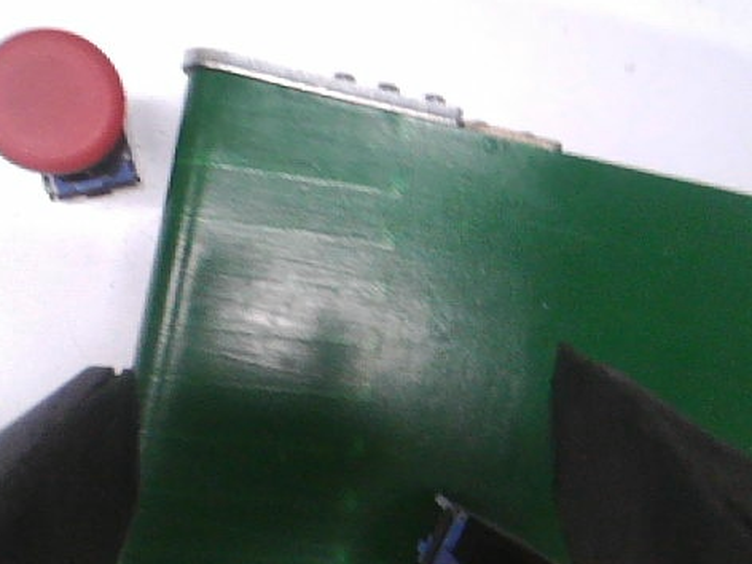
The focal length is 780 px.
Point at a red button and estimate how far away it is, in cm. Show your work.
Position in the image: (48, 99)
Opposite edges: (49, 29), (49, 172)
Span in the image = 172 - 29 = 143 px
True span ~ 3.9 cm
Distance from the camera = focal length * true span / span in the image = 780 * 3.9 / 143 = 21.3 cm
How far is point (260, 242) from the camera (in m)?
0.222
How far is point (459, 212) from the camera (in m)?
0.232
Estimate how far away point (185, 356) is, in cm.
21.8
